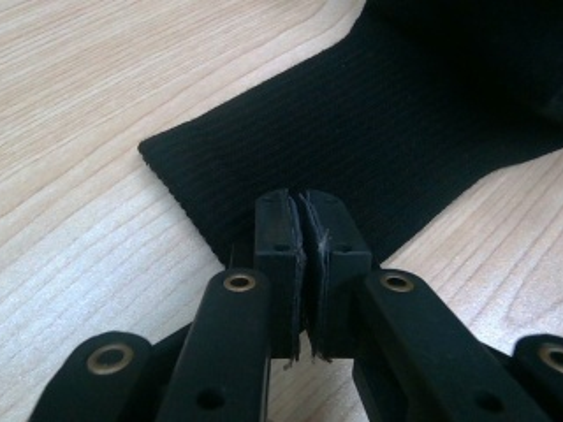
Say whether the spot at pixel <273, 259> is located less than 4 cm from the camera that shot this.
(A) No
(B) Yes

(A)

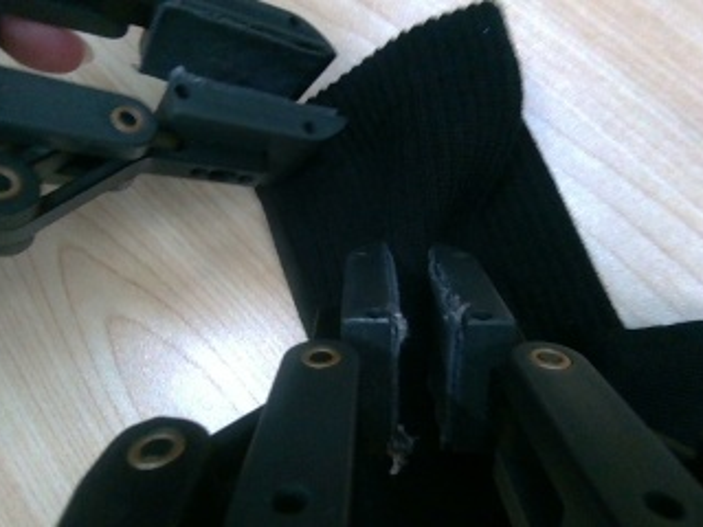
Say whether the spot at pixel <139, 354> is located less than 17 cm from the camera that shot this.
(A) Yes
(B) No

(A)

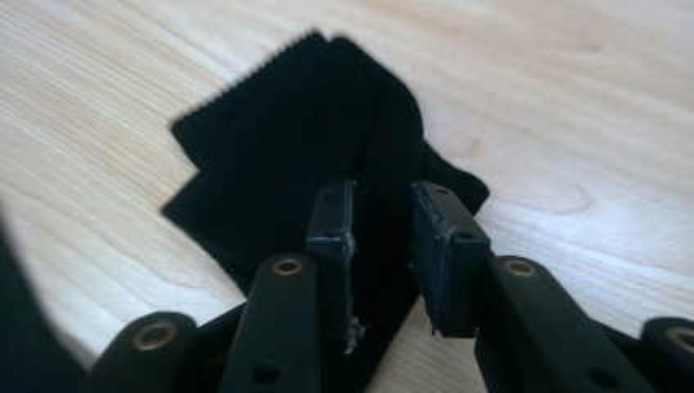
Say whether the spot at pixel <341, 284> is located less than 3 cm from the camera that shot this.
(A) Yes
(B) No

(B)

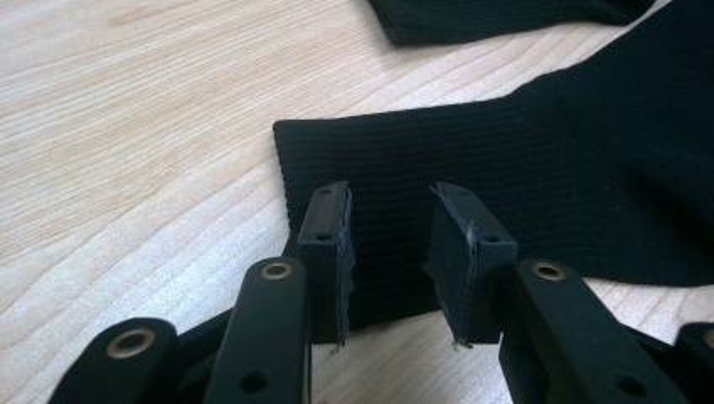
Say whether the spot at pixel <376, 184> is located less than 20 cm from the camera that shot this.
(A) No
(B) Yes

(B)

